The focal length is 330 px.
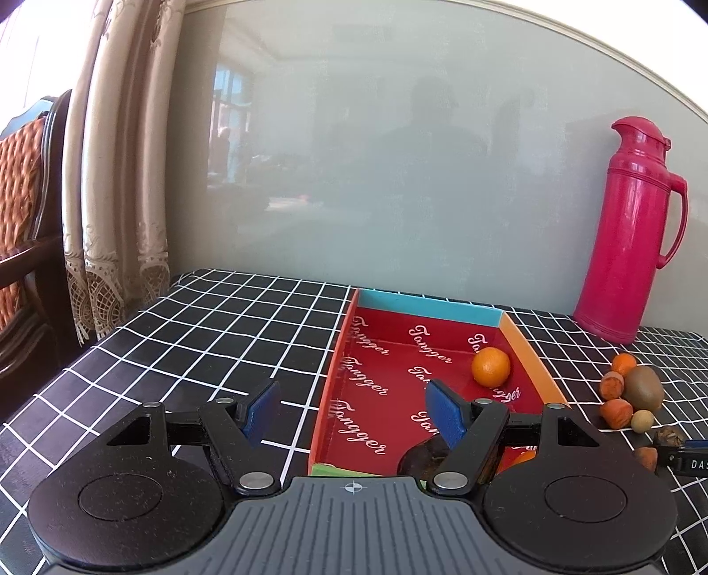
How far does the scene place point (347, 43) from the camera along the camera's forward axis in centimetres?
41.6

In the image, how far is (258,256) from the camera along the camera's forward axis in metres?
0.565

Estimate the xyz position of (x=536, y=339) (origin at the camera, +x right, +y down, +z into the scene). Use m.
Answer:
(0.252, 0.047, 0.408)

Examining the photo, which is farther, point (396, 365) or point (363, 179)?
point (363, 179)

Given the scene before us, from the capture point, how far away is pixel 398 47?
0.412 meters

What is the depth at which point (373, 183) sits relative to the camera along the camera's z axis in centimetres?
50.3

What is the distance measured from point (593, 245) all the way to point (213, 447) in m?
0.647

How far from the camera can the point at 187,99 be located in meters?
0.465

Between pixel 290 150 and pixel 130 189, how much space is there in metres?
0.296

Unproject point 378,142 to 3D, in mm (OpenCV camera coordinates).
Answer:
(38, -258, 478)

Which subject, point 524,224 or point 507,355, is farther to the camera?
point 524,224

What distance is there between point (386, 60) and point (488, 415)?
54.1 cm

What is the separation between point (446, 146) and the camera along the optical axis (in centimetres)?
46.8

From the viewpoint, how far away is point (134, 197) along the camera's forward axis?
0.466m

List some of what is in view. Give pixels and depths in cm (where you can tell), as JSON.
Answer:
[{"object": "curtain", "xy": [115, 177], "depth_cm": 42.0}, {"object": "orange", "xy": [490, 365], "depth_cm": 28.5}, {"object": "red-lined box", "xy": [533, 363], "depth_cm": 24.9}, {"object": "wooden chair", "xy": [27, 212]}, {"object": "dark fruit", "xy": [421, 458]}]

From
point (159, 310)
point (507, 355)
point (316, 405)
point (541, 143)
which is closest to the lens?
point (316, 405)

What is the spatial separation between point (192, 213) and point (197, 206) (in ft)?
0.057

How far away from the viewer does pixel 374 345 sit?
0.350 metres
